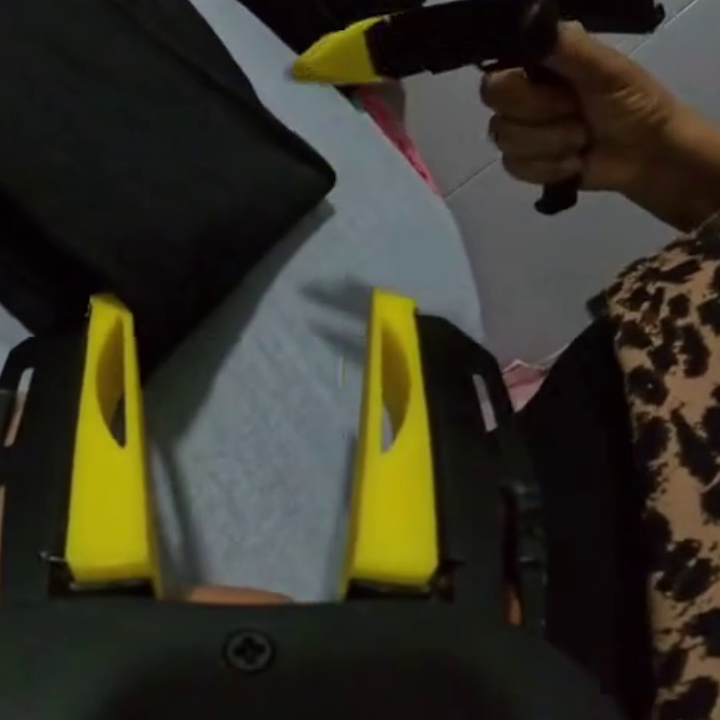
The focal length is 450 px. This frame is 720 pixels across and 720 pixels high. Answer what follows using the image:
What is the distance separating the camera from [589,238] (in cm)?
115.5

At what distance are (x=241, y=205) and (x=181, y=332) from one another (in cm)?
12.0

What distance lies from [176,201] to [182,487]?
0.16 metres

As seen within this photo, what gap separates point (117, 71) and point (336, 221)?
0.875ft

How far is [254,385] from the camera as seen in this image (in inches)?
10.42

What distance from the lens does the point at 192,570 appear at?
184 millimetres

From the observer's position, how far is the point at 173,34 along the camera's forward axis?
32.1cm

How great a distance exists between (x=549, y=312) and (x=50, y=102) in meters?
1.36

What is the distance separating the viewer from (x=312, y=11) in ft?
2.16

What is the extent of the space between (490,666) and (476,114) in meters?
1.24

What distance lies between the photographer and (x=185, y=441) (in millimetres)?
210

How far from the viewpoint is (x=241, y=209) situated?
0.28 meters

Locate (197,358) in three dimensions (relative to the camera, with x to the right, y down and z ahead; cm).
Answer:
(-9.0, 0.0, 23.8)

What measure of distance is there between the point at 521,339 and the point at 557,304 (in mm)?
164

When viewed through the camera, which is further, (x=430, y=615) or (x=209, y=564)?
(x=209, y=564)

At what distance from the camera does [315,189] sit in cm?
38.8

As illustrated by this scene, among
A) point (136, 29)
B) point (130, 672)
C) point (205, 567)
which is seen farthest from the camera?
point (136, 29)

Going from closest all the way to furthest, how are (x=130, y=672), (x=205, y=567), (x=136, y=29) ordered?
1. (x=130, y=672)
2. (x=205, y=567)
3. (x=136, y=29)

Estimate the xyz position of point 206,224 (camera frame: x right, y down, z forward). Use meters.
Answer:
(-0.092, -0.083, 0.252)

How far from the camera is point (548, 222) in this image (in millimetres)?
1160

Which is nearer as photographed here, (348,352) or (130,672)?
(130,672)

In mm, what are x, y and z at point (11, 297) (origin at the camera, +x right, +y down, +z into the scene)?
(-152, -24, 154)

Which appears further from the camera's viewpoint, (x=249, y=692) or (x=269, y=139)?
(x=269, y=139)
